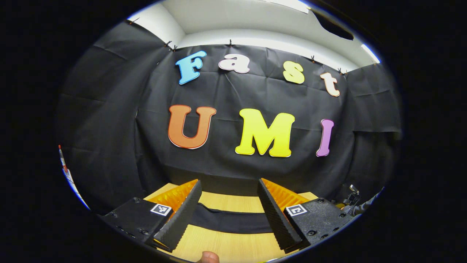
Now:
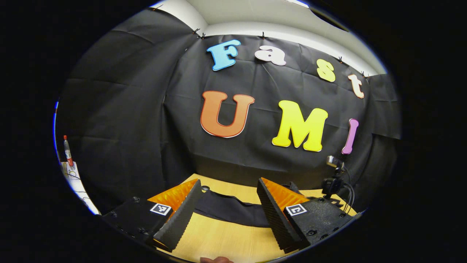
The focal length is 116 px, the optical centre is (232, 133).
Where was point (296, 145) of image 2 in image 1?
[261, 152]
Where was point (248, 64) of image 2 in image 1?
[211, 75]
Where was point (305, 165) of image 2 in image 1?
[274, 171]
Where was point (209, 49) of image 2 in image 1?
[177, 63]
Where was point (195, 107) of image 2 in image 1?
[162, 121]
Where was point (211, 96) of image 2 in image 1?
[177, 110]
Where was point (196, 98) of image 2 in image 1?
[164, 112]
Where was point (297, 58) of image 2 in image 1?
[262, 64]
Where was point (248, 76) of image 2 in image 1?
[211, 88]
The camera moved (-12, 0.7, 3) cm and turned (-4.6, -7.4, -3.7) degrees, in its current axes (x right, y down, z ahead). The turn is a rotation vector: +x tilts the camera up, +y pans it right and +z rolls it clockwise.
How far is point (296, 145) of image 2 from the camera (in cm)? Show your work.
Match in image 1: (261, 152)
Lens distortion: too large to triangulate
Estimated depth ~ 56.8 cm
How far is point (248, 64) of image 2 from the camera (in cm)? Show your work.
Match in image 1: (211, 75)
Lens distortion: too large to triangulate
Estimated depth ~ 60.9 cm
